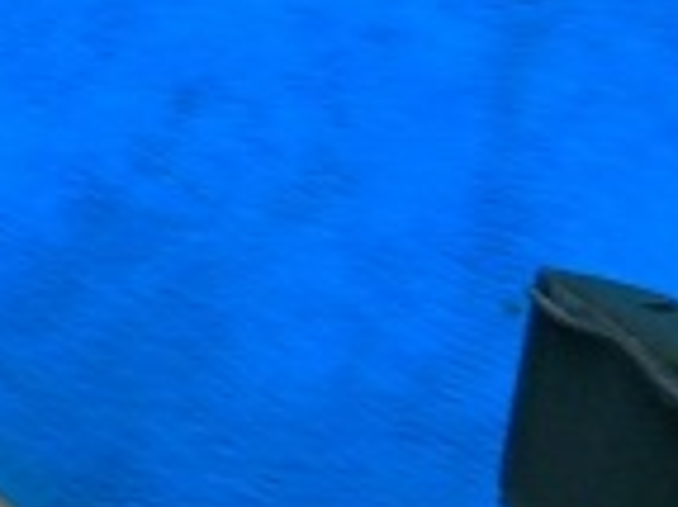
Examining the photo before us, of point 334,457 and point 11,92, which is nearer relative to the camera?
point 334,457

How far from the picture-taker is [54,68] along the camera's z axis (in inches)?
6.84

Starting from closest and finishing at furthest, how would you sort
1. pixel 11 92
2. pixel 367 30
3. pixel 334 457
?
pixel 334 457 < pixel 11 92 < pixel 367 30

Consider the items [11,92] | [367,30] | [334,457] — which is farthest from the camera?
[367,30]

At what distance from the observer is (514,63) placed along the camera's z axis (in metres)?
0.195

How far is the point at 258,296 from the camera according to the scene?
0.511 feet

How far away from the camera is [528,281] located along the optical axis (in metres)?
0.168

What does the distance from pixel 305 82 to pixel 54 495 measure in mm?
86

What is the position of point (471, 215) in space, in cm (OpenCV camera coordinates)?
(2.0, -0.6, 17.3)

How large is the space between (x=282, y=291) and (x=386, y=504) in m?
0.036

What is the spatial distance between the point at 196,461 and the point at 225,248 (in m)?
0.036

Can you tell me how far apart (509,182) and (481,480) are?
5.4cm

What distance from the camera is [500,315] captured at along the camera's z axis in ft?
0.535

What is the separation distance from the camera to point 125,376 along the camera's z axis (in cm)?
14.2

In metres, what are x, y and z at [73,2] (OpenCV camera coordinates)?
(-0.047, -0.045, 0.184)

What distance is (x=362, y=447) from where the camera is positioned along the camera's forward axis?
0.145 meters

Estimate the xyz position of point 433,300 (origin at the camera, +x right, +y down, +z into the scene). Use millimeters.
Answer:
(13, 7, 162)

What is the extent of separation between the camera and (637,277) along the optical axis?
173 millimetres

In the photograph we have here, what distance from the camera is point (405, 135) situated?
7.10 inches

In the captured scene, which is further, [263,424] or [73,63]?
[73,63]

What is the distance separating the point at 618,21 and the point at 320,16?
53mm

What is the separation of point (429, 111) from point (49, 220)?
6.7 cm

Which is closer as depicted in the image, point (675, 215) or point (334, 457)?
point (334, 457)
